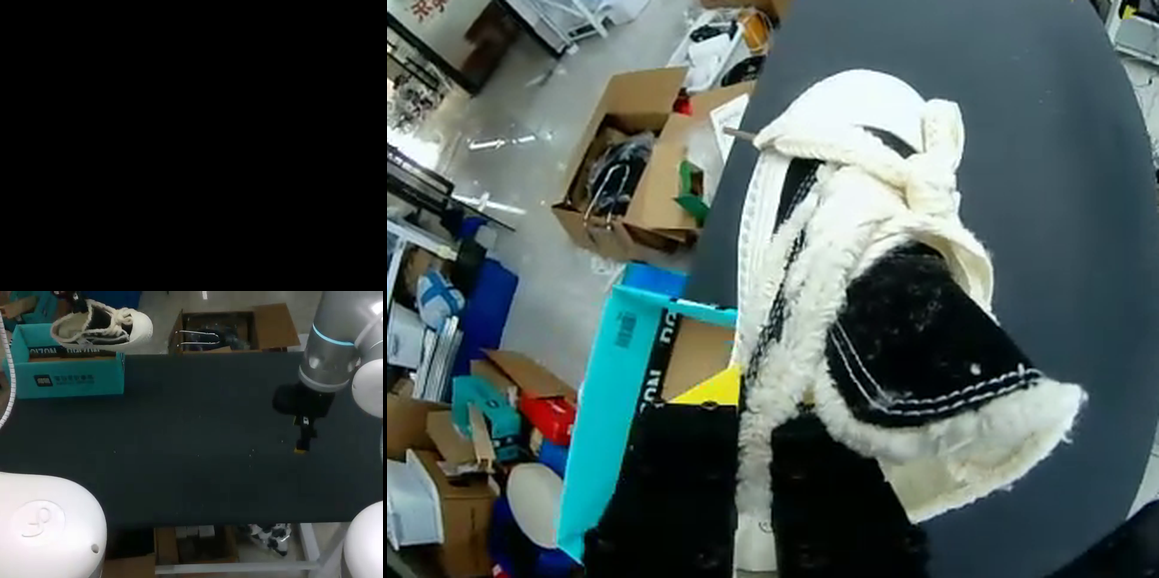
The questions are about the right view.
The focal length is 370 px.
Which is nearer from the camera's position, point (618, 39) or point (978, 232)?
point (978, 232)

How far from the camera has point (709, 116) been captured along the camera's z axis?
1059 millimetres

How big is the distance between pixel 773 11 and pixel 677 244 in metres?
1.269

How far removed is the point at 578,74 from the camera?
2116 mm

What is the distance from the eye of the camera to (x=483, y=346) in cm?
156.9

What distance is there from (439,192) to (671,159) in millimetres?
1634

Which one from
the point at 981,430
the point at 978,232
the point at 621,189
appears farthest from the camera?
the point at 621,189

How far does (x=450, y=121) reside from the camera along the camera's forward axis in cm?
294.7

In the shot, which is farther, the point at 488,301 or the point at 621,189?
the point at 488,301

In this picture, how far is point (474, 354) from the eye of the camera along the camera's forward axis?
1519 millimetres

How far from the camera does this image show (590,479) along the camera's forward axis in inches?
13.97

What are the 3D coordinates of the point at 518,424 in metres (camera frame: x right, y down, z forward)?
(-0.989, 0.591, 1.150)

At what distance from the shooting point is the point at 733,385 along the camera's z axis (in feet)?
0.342

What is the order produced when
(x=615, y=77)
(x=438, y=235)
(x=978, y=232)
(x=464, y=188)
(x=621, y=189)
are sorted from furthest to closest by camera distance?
(x=464, y=188) > (x=438, y=235) > (x=615, y=77) > (x=621, y=189) > (x=978, y=232)

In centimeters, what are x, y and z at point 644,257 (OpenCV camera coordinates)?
(-47.4, -10.9, 130.8)

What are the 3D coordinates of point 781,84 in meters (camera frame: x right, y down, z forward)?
(0.016, -0.334, 0.541)

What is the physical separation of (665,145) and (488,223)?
1.666 meters

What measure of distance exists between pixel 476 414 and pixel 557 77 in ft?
8.364

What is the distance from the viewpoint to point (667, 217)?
1.062 metres

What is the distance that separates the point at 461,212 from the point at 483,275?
27.51 inches

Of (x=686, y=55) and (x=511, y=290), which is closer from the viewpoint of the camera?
(x=686, y=55)

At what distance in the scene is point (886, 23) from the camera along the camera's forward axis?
1.664ft

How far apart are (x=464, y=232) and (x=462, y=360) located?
0.853 metres
